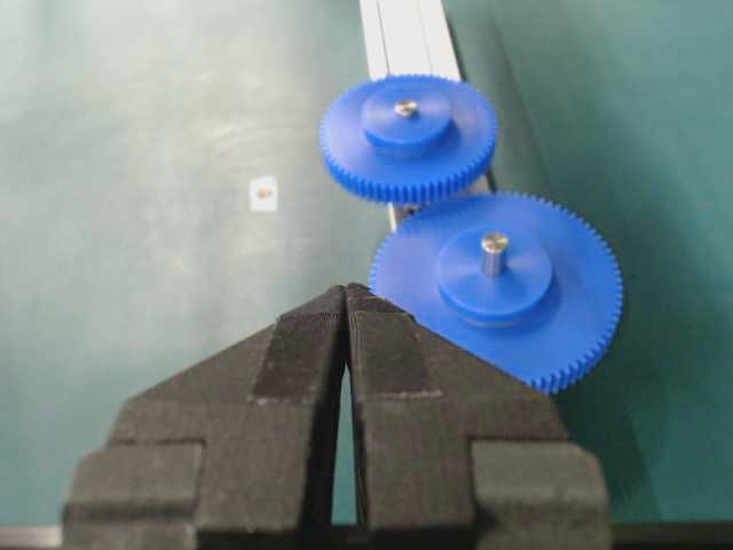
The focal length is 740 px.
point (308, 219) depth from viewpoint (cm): 47
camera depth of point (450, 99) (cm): 42
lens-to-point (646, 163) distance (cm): 46
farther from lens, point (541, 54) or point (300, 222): point (541, 54)
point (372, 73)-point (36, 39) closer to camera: point (372, 73)
